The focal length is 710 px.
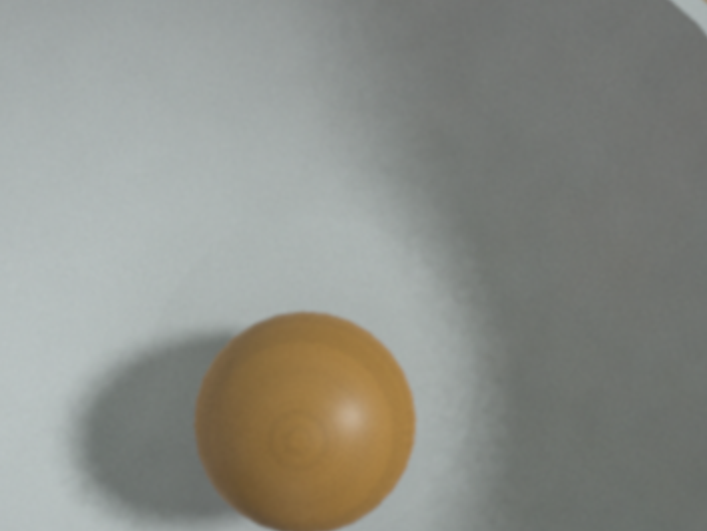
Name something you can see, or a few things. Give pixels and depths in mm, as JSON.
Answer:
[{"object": "ball", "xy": [304, 423], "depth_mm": 109}, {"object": "bowl", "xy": [382, 180], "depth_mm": 150}]

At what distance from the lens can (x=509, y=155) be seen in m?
0.142

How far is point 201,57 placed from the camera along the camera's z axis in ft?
0.451

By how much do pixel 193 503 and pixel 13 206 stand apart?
70 mm

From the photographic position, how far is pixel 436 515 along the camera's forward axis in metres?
0.147

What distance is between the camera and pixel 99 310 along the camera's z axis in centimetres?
14.8

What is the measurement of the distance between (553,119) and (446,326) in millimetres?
46

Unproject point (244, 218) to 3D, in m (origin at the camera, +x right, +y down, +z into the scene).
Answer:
(-0.023, -0.010, 0.151)

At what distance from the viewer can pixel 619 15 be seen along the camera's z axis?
0.383ft

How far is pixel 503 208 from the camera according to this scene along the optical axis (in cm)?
14.6

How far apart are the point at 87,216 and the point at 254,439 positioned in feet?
0.206

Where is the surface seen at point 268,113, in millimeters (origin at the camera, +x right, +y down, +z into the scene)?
(-17, -30, 146)

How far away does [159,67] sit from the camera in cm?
13.6

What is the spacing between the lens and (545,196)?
0.142 meters
